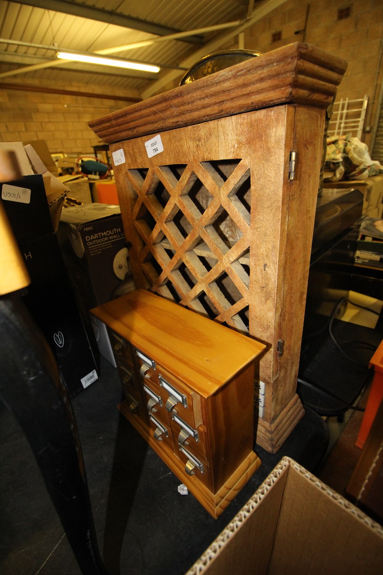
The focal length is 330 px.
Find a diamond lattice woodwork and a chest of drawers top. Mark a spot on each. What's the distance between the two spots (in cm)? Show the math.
Diamond lattice woodwork: at (195, 235), depth ≈ 56.2 cm
Chest of drawers top: at (181, 339), depth ≈ 53.0 cm
Offset across the image ≈ 17.3 cm
Depth offset = 56.2 - 53.0 = 3.2 cm
Total distance = √(offset across the image² + depth offset²) = √(17.3² + 3.2²) = 17.6 cm
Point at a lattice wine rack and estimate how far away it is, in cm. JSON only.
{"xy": [233, 204], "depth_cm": 49.0}
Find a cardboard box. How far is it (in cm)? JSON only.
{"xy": [58, 312], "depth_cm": 69.7}
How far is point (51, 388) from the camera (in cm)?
28.7
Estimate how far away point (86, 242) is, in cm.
74.1
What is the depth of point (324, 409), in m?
0.699
